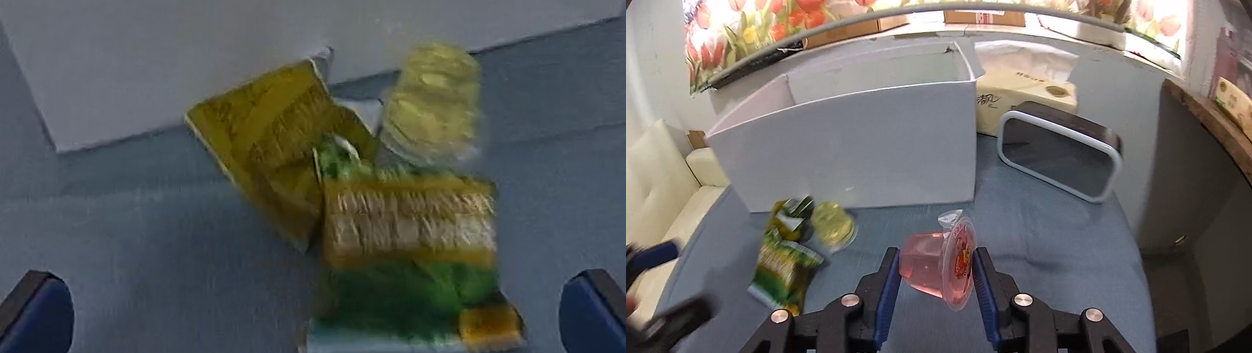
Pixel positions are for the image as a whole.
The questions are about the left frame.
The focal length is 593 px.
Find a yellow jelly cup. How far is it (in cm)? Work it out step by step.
Pixel: (434, 98)
Endpoints: (383, 105), (479, 110)
Size in the image = √((479 − 383)² + (110 − 105)²) = 96 px
Real size ≈ 3.7 cm
Distance = focal length × real size / size in the image = 593 × 3.7 / 96 = 22.9 cm
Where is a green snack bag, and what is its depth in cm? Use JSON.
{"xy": [409, 267], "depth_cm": 17.0}
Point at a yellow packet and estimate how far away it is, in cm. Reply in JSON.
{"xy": [270, 146], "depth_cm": 19.2}
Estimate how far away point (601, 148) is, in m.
0.226
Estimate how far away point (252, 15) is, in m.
0.203
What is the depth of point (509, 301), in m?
0.180
